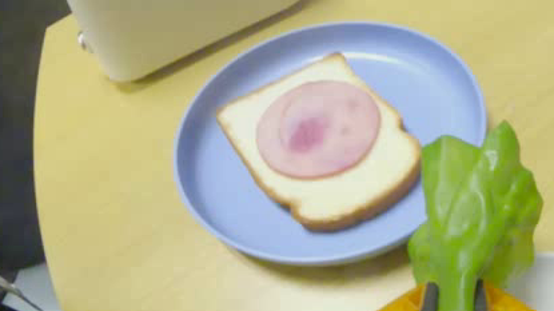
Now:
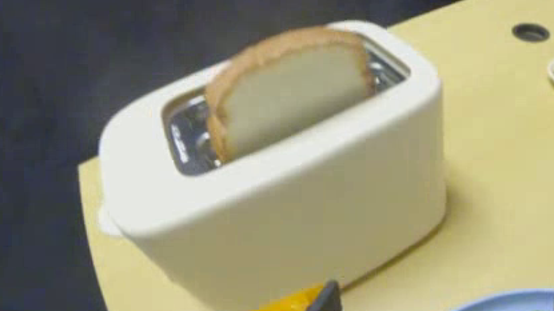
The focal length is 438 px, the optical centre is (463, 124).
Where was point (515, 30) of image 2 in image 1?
out of view
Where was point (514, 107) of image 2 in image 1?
out of view
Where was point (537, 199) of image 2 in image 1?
out of view
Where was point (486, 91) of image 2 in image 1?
out of view
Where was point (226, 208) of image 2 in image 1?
out of view
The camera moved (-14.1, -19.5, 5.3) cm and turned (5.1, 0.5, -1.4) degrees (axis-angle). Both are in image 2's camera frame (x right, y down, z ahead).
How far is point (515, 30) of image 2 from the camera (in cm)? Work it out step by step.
Same point in image 1: out of view, so can't triangulate
Depth by eye ~ 61.5 cm
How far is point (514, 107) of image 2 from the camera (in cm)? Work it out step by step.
Same point in image 1: out of view, so can't triangulate
Depth by eye ~ 48.6 cm
